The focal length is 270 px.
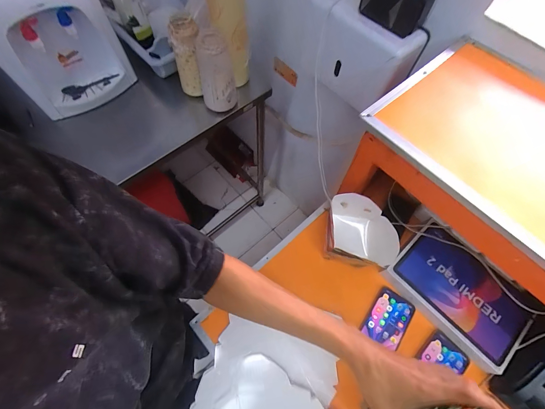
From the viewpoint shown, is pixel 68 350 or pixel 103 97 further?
pixel 103 97

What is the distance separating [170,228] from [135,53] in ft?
2.623

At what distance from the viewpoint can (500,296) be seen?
565 mm

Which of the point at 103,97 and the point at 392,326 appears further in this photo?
the point at 103,97

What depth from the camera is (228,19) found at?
0.764 metres

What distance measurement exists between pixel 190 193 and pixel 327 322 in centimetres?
154.1

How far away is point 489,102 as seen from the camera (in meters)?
0.509

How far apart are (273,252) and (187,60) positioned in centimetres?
56.4

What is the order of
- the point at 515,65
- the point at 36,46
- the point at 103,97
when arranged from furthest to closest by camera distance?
the point at 103,97
the point at 36,46
the point at 515,65

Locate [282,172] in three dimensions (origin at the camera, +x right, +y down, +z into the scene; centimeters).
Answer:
(5.9, -18.9, 160.2)

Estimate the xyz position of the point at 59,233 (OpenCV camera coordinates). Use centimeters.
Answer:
(-16.6, 2.3, 21.1)

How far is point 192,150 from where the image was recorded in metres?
1.804

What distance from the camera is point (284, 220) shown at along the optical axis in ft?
5.448

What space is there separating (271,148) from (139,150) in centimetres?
70.4

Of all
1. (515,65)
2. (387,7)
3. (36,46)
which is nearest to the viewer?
(515,65)

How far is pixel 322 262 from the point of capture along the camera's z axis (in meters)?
0.783

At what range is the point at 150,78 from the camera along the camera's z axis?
0.890 m

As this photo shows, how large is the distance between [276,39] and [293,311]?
0.892 m

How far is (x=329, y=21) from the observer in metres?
0.641

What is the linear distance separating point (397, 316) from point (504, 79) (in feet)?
1.599

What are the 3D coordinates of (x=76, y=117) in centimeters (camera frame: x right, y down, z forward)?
(-57.3, -25.2, 78.7)

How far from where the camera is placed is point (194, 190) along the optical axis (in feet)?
5.743

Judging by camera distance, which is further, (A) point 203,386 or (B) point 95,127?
(B) point 95,127
